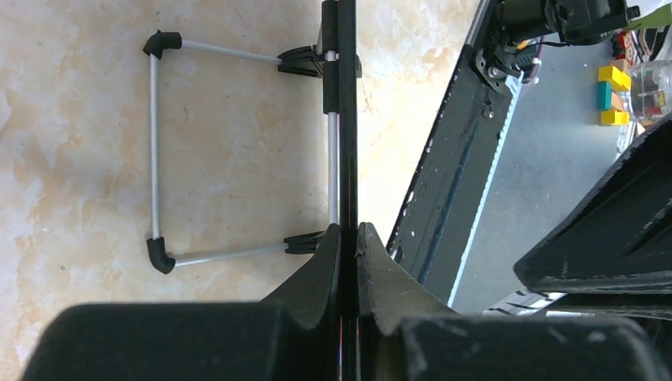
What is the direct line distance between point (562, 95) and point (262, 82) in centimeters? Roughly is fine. Best guess: 54 centimetres.
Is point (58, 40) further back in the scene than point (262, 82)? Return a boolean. false
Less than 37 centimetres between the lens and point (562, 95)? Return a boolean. false
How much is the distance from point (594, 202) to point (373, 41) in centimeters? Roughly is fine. roughly 29 centimetres
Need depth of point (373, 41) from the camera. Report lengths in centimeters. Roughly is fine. It's 39 centimetres away.
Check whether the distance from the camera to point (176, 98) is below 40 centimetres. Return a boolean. true
